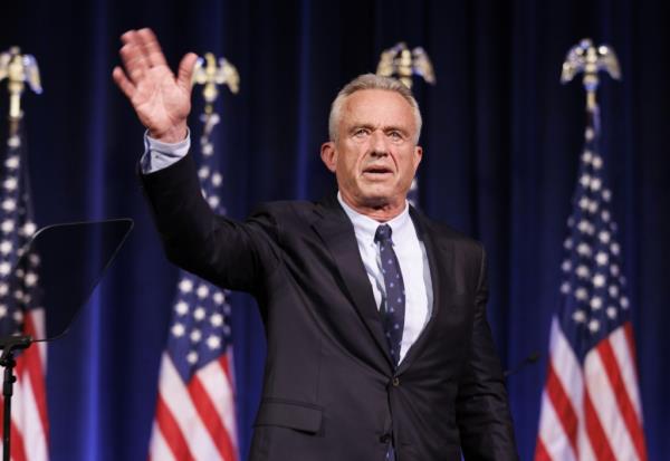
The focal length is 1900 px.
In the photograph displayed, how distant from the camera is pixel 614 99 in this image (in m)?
8.94

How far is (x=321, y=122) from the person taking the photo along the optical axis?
8.59 metres

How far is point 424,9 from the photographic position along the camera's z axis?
9.01m

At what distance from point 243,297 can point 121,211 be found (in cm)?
66

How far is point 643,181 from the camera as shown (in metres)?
8.99

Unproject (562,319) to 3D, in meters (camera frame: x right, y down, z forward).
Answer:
(1.03, 0.41, 8.62)

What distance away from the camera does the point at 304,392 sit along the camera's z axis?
3.21 meters

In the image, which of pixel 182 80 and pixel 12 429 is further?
pixel 12 429

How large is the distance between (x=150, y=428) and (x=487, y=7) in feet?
8.62

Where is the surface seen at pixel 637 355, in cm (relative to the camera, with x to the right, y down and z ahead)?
(140, 58, 881)

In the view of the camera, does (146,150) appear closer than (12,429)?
Yes

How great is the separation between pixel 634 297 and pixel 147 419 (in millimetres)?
2390

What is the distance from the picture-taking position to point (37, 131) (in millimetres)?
8086

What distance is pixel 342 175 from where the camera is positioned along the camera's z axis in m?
3.69

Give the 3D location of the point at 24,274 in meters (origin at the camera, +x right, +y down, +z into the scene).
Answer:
(-0.69, 0.10, 4.21)

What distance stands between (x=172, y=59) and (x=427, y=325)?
17.2ft

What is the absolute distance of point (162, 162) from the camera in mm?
2928

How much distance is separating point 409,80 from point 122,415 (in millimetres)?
2009

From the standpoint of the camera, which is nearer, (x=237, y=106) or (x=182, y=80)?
(x=182, y=80)

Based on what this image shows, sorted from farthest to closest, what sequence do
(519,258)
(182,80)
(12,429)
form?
(519,258) > (12,429) > (182,80)

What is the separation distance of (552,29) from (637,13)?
1.53 feet

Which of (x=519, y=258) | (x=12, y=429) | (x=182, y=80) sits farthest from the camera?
(x=519, y=258)

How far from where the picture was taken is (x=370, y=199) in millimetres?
3580
